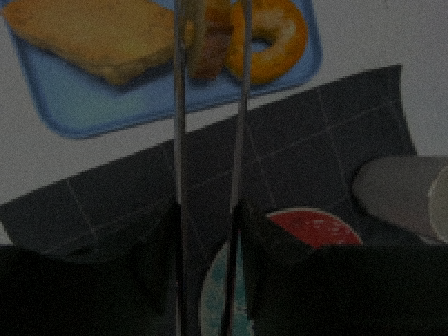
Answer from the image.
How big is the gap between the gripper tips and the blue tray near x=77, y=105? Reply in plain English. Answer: About 7.8 in straight-line.
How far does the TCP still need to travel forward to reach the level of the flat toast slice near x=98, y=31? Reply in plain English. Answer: 5.9 in or so.
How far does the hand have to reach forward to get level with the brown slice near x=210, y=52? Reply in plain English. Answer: That'd be 5.6 in.
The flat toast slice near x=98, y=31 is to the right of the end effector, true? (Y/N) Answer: N
